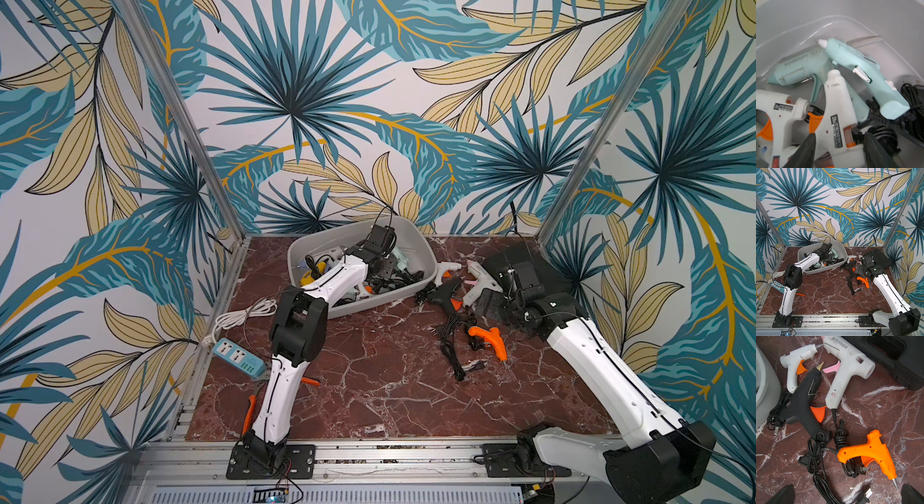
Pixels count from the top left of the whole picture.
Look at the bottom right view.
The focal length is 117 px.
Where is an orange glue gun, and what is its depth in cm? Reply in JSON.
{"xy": [872, 451], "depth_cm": 24.9}
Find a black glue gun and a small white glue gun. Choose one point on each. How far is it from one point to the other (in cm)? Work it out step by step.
Black glue gun: pixel (802, 399), depth ≈ 28.2 cm
Small white glue gun: pixel (794, 361), depth ≈ 30.8 cm
Gap across the image ≈ 10.3 cm
Depth gap = 30.8 - 28.2 = 2.6 cm
Total distance = √(gap across the image² + depth gap²) = √(10.3² + 2.6²) = 10.6 cm
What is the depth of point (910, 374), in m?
0.231
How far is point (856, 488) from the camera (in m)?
0.275
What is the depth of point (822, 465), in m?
0.269
